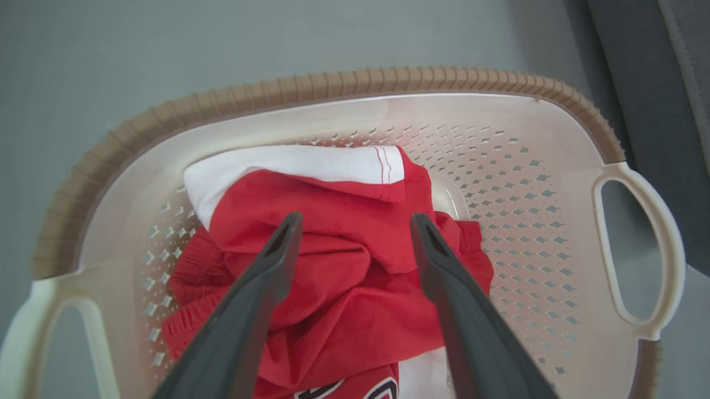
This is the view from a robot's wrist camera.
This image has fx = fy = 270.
Input: Depth of the spot at pixel (345, 50) from the viewer?
Output: Estimated at 29.5 centimeters.
Input: Depth of the spot at pixel (375, 18) from the viewer?
Output: Estimated at 30.7 centimeters.
Input: Depth of the spot at pixel (349, 259) from the viewer?
Output: Estimated at 16.7 centimeters.
Input: Depth of the spot at pixel (329, 59) from the viewer?
Output: Estimated at 28.9 centimeters.
